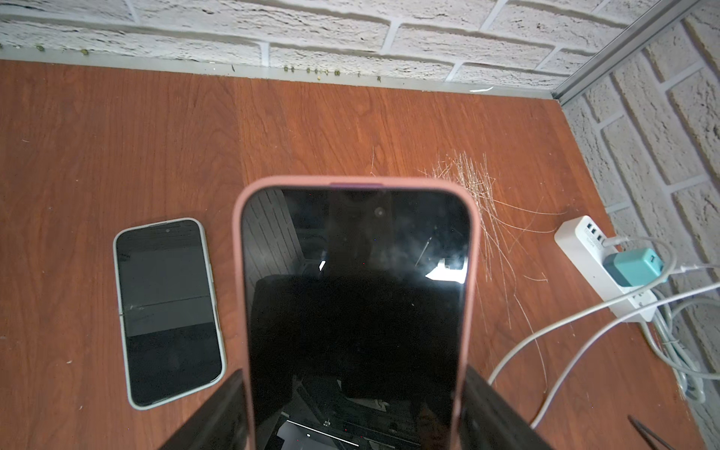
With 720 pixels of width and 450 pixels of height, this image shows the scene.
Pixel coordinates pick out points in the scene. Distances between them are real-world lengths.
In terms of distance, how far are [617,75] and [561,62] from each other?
0.333ft

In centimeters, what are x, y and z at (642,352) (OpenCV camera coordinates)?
(43.1, 17.1, 37.6)

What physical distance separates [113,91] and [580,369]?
0.662 metres

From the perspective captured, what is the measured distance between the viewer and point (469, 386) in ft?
0.258

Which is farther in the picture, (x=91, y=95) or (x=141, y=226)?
(x=91, y=95)

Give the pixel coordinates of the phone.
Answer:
(353, 295)

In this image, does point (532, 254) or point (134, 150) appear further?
point (532, 254)

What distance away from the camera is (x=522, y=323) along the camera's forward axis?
0.336m

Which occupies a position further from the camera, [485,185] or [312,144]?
[485,185]

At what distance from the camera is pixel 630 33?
42.2 cm

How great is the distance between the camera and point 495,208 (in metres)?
0.379

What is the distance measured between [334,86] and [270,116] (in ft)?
0.348

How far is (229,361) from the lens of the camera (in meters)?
0.238

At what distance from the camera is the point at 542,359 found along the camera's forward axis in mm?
329

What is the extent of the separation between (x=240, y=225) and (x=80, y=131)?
0.328m

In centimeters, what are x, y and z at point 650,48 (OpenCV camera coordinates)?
(49.0, -28.2, 41.8)

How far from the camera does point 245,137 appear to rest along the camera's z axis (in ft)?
1.005

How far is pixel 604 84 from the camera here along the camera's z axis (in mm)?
479
